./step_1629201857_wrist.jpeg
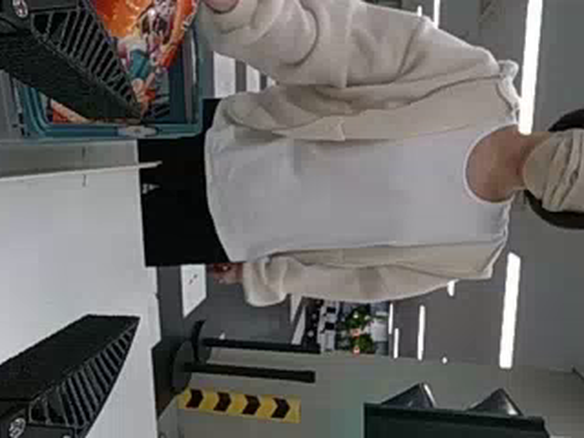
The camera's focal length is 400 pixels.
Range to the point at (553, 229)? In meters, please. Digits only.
3.23
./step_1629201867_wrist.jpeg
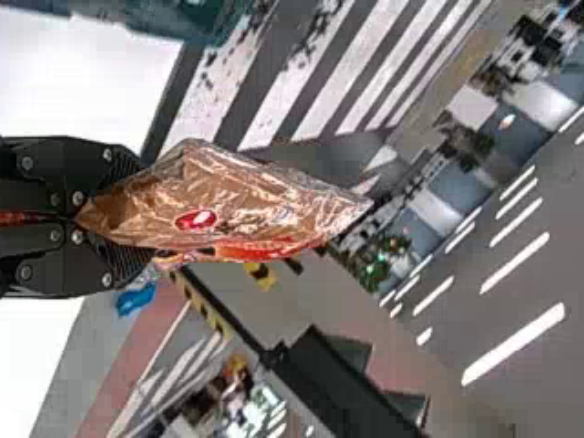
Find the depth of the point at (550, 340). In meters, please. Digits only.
3.41
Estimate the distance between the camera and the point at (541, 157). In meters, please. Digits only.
11.90
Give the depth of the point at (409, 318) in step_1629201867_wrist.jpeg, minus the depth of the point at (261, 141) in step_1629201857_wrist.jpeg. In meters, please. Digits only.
8.07
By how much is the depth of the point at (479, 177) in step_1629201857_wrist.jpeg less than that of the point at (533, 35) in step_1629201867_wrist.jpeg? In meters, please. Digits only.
6.72
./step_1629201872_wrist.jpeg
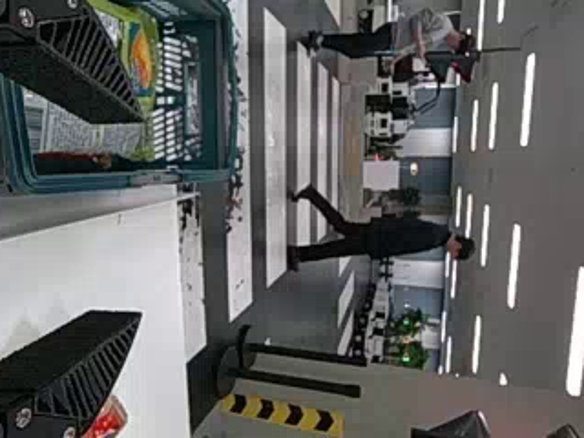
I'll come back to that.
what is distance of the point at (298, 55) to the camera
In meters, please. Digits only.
3.96
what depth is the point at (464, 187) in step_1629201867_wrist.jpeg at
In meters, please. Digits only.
14.64
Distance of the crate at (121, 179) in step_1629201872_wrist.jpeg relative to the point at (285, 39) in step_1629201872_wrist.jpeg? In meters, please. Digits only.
3.62
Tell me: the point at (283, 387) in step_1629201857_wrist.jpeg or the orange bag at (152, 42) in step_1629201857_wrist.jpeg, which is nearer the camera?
orange bag at (152, 42) in step_1629201857_wrist.jpeg
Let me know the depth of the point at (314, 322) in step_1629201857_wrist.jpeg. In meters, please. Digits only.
10.20
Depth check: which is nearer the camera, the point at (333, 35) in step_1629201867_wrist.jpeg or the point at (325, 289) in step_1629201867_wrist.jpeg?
point at (333, 35) in step_1629201867_wrist.jpeg
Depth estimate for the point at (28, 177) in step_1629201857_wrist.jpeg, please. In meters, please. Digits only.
0.41
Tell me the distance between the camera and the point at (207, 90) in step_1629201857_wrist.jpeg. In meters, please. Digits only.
2.93
